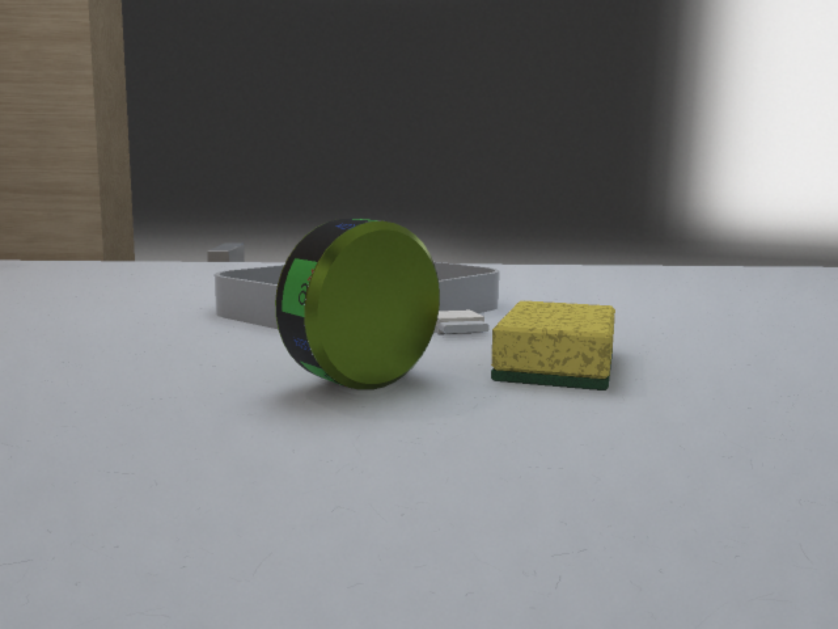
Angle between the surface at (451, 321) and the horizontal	12 deg
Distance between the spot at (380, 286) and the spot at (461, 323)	15.5 centimetres
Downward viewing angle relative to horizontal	10 deg
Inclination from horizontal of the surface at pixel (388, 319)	90 deg
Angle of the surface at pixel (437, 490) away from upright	90 deg
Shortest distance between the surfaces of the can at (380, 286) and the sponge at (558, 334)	3.0 centimetres
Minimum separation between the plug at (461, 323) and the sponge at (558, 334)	3.3 centimetres
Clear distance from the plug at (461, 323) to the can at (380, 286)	8.7 centimetres
